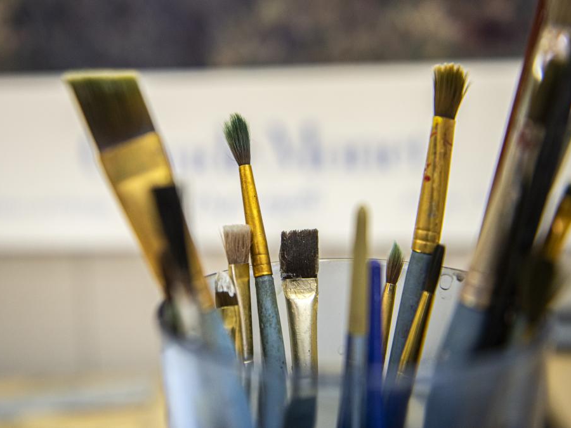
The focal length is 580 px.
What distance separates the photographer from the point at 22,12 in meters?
0.54

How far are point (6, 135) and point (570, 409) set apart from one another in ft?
1.80

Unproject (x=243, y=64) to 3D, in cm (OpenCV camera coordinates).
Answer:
(-4, -14, 55)

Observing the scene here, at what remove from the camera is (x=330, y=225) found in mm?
566

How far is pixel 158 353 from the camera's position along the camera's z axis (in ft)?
2.06

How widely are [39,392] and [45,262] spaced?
14 cm

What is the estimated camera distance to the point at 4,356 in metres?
0.63

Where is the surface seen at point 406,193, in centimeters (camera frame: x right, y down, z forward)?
(12, -2, 56)

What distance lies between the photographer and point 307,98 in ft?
1.81

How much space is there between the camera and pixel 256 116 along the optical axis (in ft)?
1.82

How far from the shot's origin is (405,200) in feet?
1.86

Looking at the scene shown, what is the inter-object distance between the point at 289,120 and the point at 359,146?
7cm

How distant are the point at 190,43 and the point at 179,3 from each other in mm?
36

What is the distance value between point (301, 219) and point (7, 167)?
290 millimetres

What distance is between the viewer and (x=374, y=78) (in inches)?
21.5

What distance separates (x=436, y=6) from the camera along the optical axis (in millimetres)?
533

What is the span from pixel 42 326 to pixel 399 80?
1.48ft

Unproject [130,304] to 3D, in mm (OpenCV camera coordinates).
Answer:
(-169, 99, 627)
